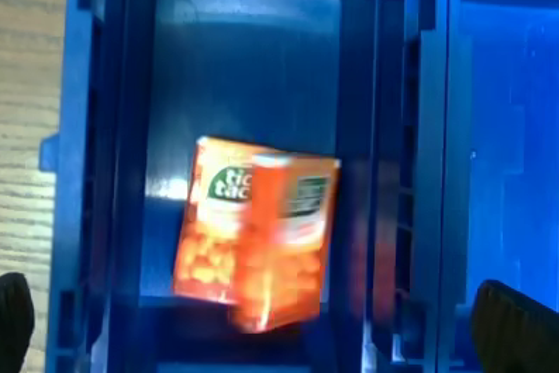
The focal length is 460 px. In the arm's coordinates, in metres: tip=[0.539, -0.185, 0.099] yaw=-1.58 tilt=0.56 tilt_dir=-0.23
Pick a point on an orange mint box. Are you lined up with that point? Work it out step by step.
Orange mint box: at (255, 234)
Where the gripper would land: (228, 250)
Gap right in the picture ≈ 0.009 m
Gap up in the picture ≈ 0.006 m
Picture right, in the arm's axes = (cos(yaw), sin(yaw)) = (cos(-1.58), sin(-1.58)) = (-0.009, -1.000)
Picture up, in the arm's axes = (-sin(yaw), cos(yaw)) = (1.000, -0.009)
Move = gap right × picture right + gap up × picture up = 0.009 × (-0.009, -1.000) + 0.006 × (1.000, -0.009) = (0.006, -0.009) m
New position = tip + move = (0.539, -0.185) + (0.006, -0.009) = (0.545, -0.194) m
Distance to move = √(0.006² + (-0.009)²) = 0.011 m
Lined up (within 0.02 m)? 0.011 < 0.02, so yes
